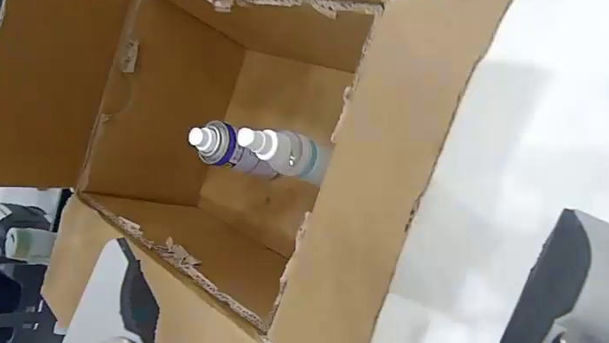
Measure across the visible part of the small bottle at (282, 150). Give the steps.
Physical size: about 3.9 cm
Edges: (276, 172), (288, 131)
Size in the image = sqrt((288 - 276)^2 + (172 - 131)^2) = 43 px
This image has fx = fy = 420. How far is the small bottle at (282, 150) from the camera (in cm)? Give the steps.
Depth = focal length * physical size / size in the image = 420 * 3.9 / 43 = 38.1 cm
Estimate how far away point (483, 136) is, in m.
0.38
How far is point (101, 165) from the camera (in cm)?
44.8
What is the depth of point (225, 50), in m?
0.51
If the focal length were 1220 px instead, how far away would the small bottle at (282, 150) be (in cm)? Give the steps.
Depth = focal length * physical size / size in the image = 1220 * 3.9 / 43 = 110.7 cm
